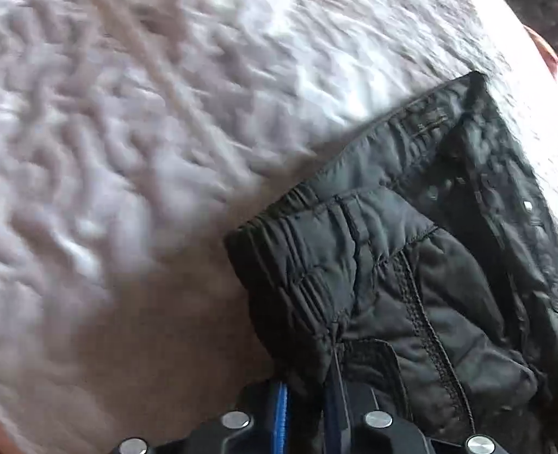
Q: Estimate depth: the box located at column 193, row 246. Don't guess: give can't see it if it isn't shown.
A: can't see it
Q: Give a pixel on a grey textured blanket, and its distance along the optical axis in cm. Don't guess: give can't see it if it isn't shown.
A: column 87, row 116, 13.1 cm
